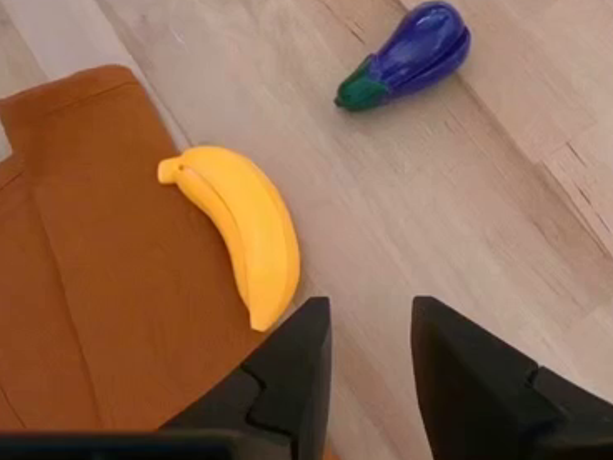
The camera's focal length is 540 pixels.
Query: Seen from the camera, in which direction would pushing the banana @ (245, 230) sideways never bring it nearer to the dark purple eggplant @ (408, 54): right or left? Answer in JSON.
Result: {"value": "left"}
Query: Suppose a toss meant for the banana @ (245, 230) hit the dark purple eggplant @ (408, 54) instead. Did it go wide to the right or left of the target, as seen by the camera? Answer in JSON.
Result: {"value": "right"}
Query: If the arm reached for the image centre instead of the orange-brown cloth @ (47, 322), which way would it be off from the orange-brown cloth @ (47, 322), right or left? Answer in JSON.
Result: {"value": "right"}
